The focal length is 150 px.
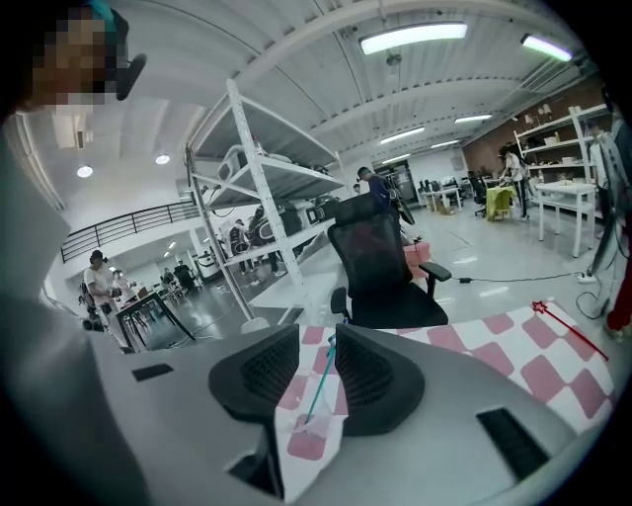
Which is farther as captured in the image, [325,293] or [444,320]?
[325,293]

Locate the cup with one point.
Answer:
(314, 433)

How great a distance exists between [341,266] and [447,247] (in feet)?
6.76

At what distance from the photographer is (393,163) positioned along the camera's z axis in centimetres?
440.4

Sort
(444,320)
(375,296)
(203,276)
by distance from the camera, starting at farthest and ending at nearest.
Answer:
(203,276)
(375,296)
(444,320)

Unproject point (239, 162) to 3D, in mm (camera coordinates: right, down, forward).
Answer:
(-452, -523, 750)

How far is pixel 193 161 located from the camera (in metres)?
0.79

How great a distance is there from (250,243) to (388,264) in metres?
1.02

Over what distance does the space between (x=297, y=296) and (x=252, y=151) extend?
824 mm

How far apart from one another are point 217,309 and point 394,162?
21.527 feet

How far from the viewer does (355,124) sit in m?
2.68

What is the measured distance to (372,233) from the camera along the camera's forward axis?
38.76 inches

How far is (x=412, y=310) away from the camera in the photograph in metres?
0.70

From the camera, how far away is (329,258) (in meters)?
1.55

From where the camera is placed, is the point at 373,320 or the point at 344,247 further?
the point at 344,247

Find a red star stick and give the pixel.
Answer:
[568, 326]

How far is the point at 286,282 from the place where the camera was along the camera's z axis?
1244mm

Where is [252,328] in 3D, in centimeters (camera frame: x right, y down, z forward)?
(-40.6, 49.9, 84.7)

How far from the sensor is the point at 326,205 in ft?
4.86
